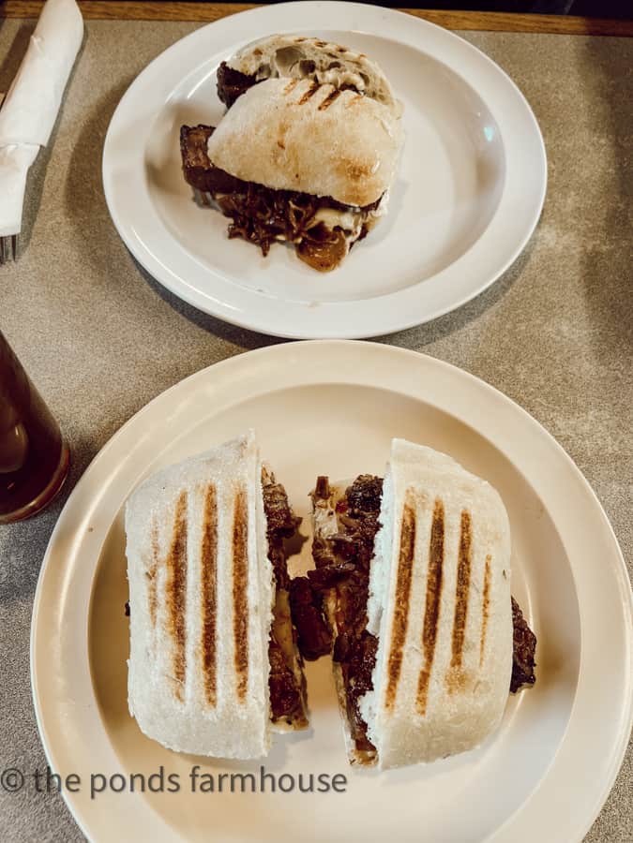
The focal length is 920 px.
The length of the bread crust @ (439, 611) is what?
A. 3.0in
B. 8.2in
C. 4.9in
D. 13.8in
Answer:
C
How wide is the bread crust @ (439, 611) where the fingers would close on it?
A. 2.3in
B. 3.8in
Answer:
A
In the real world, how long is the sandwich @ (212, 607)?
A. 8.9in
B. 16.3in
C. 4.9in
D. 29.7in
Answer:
C
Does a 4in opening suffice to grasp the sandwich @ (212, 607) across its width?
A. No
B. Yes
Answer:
B
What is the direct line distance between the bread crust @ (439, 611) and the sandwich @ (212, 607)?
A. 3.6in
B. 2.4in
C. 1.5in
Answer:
A
